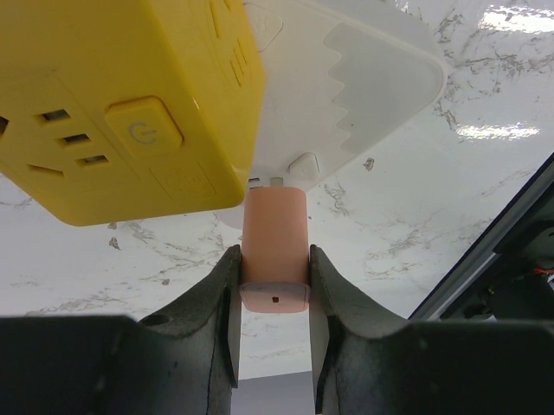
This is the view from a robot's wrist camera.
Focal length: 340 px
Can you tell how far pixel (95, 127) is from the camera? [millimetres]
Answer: 70 mm
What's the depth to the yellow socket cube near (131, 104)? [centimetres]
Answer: 6.5 cm
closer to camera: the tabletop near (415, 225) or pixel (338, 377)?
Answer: pixel (338, 377)
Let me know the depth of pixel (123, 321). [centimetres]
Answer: 3.7 cm
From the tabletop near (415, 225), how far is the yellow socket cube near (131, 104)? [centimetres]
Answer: 25.8 cm
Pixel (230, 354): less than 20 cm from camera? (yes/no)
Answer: yes
